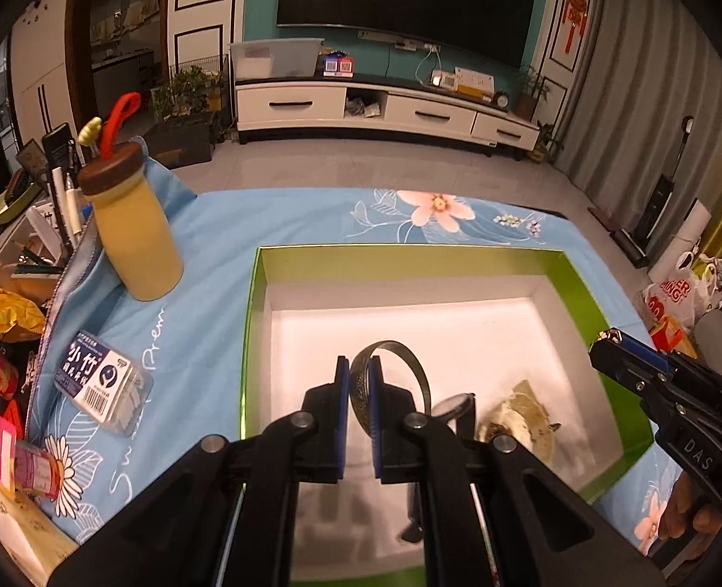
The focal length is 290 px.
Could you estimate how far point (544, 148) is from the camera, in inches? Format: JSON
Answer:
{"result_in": 75.0}
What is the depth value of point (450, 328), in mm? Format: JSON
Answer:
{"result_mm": 248}
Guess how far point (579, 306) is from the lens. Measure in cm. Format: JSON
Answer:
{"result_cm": 21.3}
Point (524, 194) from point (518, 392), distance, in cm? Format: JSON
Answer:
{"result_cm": 172.5}
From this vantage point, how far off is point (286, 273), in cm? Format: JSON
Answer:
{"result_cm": 20.3}
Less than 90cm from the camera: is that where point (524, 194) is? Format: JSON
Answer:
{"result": false}
